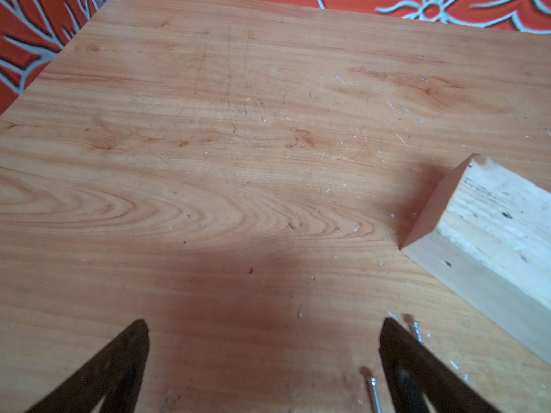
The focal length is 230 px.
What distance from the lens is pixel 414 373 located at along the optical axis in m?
0.076

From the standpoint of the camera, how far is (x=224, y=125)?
222 mm

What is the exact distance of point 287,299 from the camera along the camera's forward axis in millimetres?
156

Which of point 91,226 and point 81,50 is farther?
point 81,50

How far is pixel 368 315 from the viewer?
156mm

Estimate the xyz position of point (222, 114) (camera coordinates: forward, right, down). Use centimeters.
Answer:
(22.9, -5.3, -8.7)

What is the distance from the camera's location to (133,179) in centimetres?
18.7

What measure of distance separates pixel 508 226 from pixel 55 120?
0.371 meters

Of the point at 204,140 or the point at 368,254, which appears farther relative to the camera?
the point at 204,140

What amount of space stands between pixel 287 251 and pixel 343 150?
10.8 centimetres

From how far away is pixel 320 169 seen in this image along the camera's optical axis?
8.10 inches

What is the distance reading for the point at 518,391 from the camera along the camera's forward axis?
144 millimetres

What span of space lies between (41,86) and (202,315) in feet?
0.950

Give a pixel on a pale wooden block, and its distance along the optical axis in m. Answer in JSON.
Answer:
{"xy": [509, 243], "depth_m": 0.143}

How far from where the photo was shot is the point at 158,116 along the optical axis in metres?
0.221

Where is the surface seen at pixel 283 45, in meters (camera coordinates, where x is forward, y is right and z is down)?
(0.294, 0.011, -0.195)

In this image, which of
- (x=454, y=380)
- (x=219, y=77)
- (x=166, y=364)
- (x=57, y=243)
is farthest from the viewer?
(x=219, y=77)

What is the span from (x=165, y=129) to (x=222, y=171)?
7.5 cm
